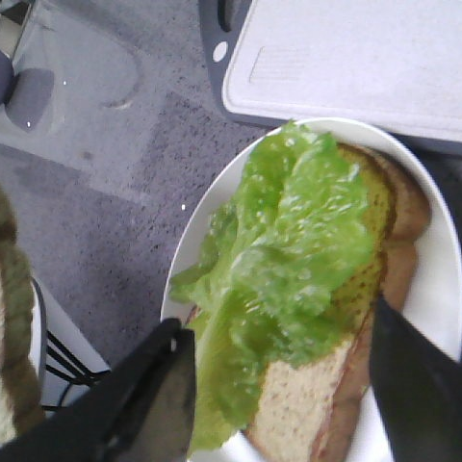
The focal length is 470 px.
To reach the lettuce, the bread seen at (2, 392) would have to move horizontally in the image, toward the right.
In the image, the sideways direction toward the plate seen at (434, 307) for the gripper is right.
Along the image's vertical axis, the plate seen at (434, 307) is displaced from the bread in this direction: up.
